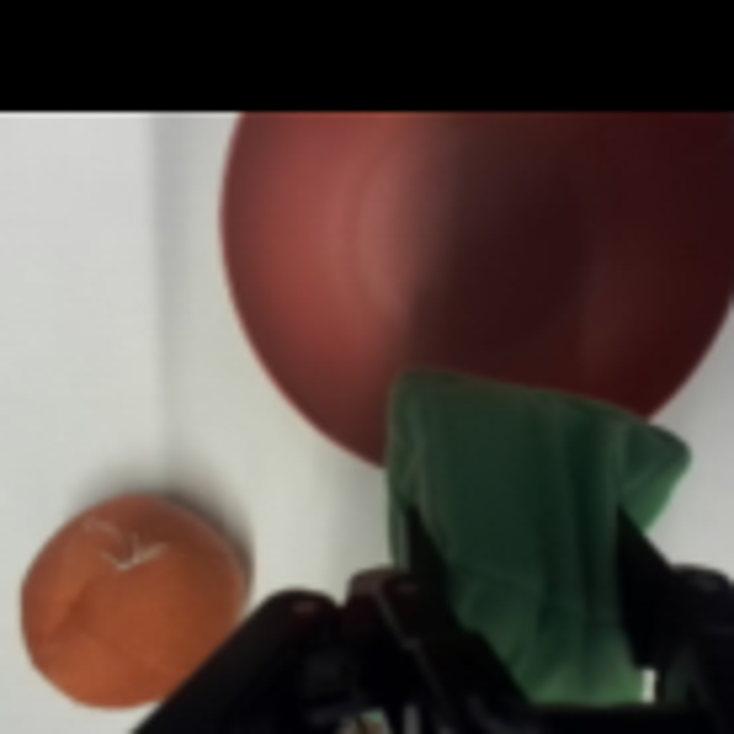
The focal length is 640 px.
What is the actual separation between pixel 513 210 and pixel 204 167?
0.132 m

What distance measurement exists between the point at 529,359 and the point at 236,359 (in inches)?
5.20

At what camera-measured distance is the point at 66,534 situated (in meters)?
0.275

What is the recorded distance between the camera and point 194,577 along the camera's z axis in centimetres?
26.7

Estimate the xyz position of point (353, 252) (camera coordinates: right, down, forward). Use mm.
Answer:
(-5, -48, 283)

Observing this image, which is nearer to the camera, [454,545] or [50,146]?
[454,545]

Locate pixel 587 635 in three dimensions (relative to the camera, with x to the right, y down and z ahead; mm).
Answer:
(46, 55, 125)

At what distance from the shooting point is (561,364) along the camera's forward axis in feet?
0.868

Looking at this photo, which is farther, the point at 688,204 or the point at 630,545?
the point at 688,204

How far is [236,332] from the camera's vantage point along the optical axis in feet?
0.990

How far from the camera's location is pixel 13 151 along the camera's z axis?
0.303 metres

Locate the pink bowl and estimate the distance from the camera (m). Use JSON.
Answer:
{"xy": [486, 252], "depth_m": 0.278}

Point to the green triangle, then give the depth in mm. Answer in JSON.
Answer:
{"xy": [534, 539], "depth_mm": 134}

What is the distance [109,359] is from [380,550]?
0.157 metres

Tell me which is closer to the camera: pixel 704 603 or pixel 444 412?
pixel 704 603

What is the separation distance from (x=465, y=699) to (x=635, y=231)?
0.223m

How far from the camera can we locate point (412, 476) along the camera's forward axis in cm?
15.2

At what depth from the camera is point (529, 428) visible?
0.489 feet

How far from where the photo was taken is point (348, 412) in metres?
0.250

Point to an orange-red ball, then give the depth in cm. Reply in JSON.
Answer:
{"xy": [135, 598], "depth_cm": 25.4}
